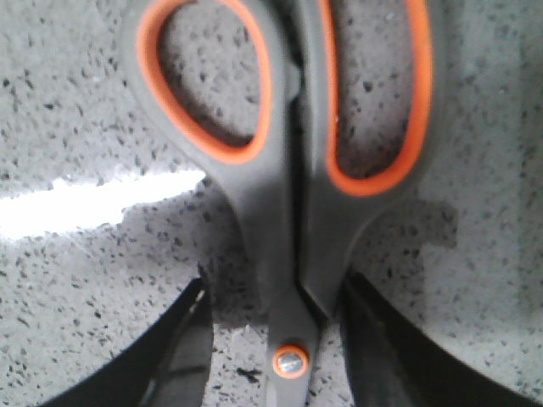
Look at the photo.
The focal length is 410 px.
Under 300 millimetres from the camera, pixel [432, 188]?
Yes

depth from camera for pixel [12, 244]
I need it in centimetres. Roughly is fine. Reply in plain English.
The estimated depth of pixel [12, 244] from the camera is 12 centimetres.

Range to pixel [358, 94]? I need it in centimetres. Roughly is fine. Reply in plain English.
The estimated depth of pixel [358, 94] from the camera is 11 centimetres.

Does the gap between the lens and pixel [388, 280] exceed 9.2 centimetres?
Yes

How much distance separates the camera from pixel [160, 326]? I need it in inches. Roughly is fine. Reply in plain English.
Looking through the camera, pixel [160, 326] is about 3 inches away.

